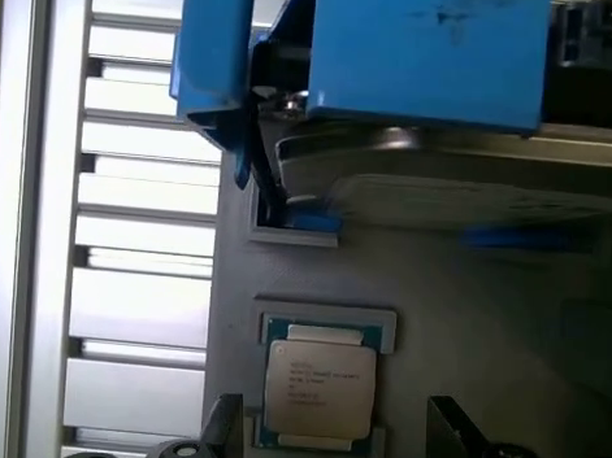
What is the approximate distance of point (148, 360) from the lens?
212 millimetres

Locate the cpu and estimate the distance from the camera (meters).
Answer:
(320,389), 0.191 meters

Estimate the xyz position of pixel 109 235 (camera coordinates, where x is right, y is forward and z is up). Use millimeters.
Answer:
(-82, 212, -3)

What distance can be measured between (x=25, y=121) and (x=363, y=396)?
17.4cm

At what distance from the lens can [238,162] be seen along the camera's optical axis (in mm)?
81

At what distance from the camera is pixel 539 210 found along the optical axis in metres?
0.125

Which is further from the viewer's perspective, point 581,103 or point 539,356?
point 539,356

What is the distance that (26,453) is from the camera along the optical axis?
20.7cm

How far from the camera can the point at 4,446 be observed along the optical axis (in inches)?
8.08

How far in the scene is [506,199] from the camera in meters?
0.108

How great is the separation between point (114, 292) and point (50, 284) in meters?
0.027

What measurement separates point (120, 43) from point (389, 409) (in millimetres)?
187

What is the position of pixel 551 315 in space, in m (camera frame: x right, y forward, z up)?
(0.099, 0.207, -0.035)

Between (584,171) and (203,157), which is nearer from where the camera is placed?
(584,171)

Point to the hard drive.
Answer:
[452, 191]

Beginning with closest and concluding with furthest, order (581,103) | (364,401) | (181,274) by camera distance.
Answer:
(581,103) < (364,401) < (181,274)

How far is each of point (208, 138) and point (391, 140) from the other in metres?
0.024

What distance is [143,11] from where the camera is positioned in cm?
21.2

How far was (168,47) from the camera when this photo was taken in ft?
0.697
